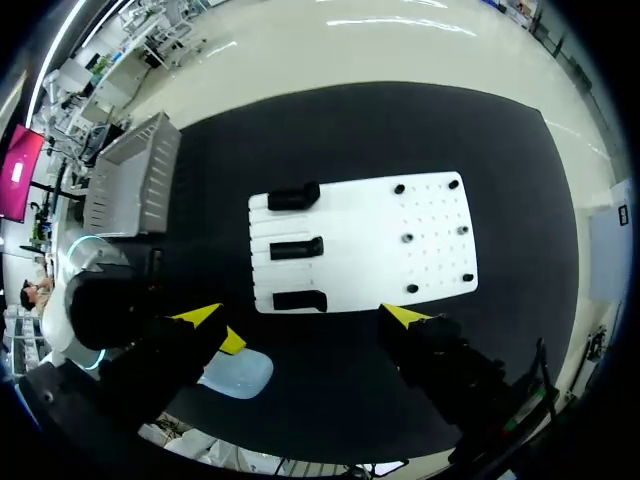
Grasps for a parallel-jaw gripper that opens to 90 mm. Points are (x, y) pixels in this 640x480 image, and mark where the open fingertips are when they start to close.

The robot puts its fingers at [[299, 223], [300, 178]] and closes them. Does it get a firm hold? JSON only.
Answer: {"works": true}

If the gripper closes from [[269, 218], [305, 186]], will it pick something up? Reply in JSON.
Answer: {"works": false, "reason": "finger_hits_object"}

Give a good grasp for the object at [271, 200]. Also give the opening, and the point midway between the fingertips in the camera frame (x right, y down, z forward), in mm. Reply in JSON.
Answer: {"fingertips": [[295, 183], [297, 220]], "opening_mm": 48, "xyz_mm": [-15, -40, 261]}

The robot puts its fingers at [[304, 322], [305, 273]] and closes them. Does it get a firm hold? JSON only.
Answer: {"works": true}

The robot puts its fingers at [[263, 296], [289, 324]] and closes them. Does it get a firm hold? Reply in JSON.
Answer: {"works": false, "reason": "slips"}

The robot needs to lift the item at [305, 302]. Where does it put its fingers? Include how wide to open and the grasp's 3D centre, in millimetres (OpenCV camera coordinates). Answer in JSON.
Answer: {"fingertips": [[302, 281], [302, 315]], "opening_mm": 43, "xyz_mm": [-7, 78, 247]}

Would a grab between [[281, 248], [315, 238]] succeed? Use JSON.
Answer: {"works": false, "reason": "too_narrow"}

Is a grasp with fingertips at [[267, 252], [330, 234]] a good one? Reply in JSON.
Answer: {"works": true}

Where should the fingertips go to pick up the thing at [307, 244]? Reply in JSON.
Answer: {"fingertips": [[298, 233], [301, 267]]}

